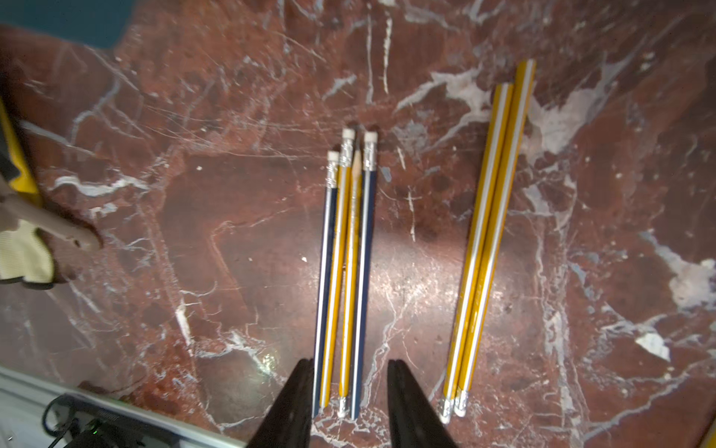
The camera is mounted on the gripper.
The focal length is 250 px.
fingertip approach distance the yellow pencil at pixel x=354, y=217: 7.5 cm.
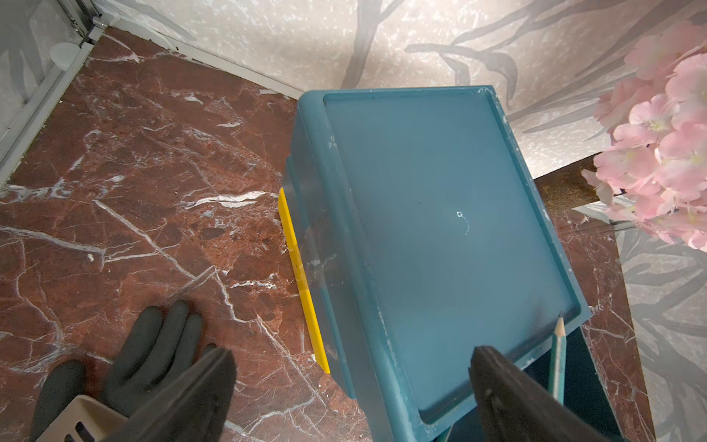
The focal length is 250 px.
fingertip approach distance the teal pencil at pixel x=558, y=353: 5.5 cm.
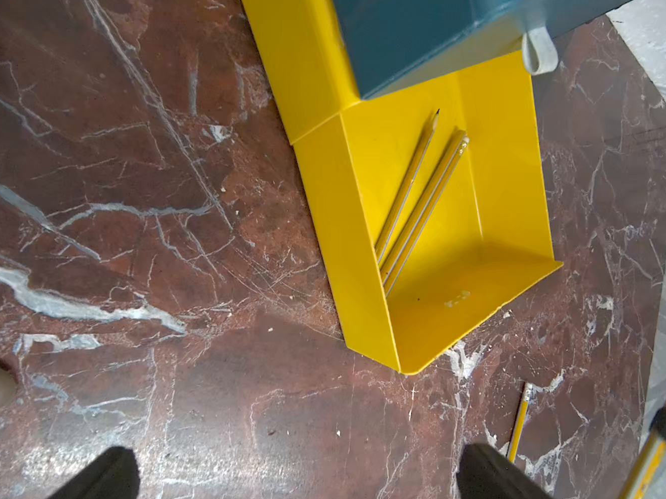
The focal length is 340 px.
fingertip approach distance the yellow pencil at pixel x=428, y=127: 24.4 cm.
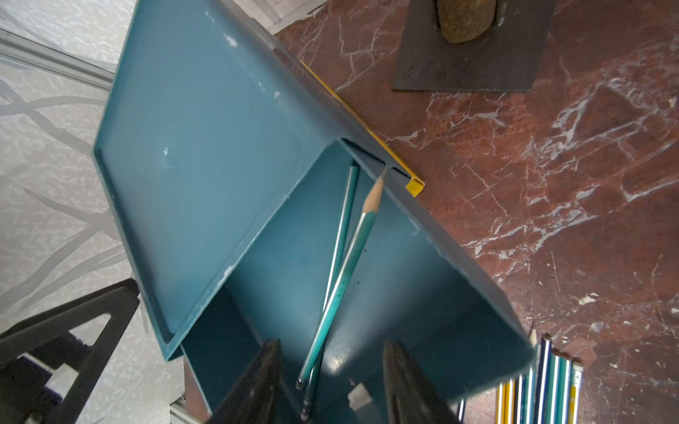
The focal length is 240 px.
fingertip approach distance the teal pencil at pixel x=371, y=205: 2.7 cm.
